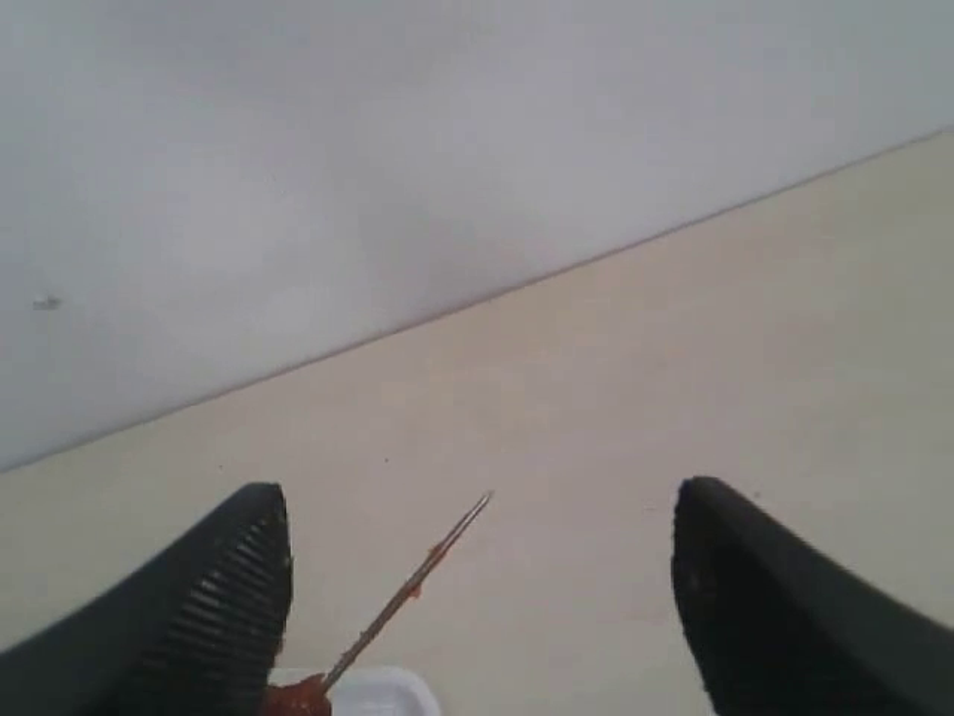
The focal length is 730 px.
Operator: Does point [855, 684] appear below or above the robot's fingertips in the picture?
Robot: Below.
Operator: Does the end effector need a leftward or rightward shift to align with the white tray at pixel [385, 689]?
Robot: Left.
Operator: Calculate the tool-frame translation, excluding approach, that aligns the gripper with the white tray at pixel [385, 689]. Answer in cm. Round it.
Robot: Left: 4 centimeters / down: 20 centimeters.
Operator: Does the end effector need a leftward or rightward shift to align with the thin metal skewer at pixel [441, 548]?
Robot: Left.
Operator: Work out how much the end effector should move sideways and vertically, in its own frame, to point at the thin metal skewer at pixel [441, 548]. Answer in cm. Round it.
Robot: Left: 2 centimeters / down: 16 centimeters.
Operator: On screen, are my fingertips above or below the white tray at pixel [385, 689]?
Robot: Above.
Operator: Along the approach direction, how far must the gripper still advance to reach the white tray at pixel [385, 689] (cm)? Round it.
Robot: 16 centimeters.
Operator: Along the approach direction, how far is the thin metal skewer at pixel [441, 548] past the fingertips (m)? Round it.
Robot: 0.21 meters.
